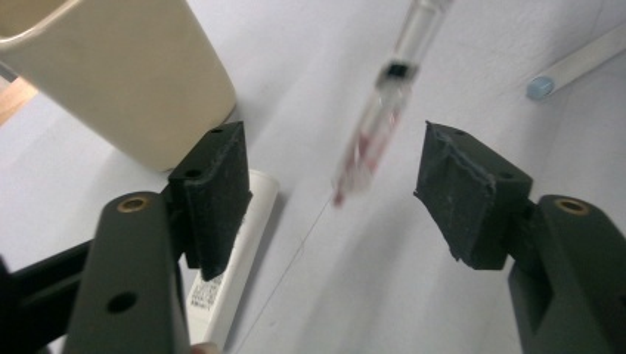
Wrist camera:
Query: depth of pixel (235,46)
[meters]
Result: 0.267m
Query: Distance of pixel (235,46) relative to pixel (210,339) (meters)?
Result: 0.221m
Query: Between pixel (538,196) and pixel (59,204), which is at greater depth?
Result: pixel (59,204)
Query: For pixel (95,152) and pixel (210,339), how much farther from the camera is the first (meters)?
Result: 0.100m
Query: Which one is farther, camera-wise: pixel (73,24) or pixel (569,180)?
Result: pixel (569,180)
